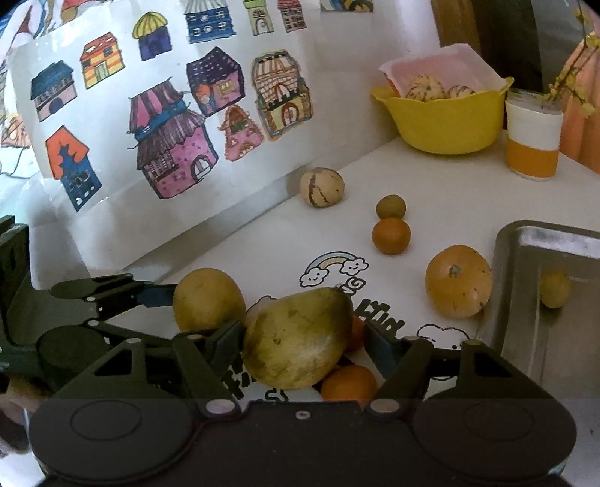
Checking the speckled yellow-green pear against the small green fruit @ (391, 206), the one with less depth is the speckled yellow-green pear.
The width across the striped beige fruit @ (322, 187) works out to 0.051 m.
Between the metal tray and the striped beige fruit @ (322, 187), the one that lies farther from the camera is the striped beige fruit.
